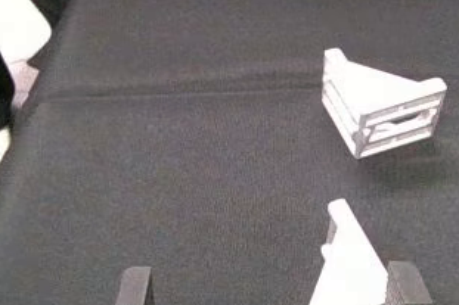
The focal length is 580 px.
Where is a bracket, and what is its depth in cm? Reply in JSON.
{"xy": [380, 109], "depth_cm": 24.1}
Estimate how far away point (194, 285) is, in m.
0.226
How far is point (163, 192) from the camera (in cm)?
25.7
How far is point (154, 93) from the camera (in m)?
0.300
